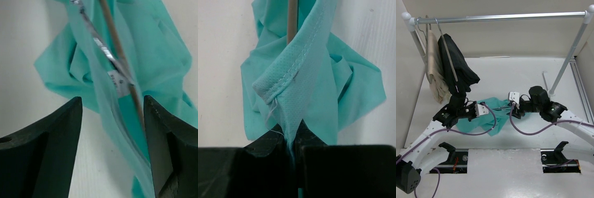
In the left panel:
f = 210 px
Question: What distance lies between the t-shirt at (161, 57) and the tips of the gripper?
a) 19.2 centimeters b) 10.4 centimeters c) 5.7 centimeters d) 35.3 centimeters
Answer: a

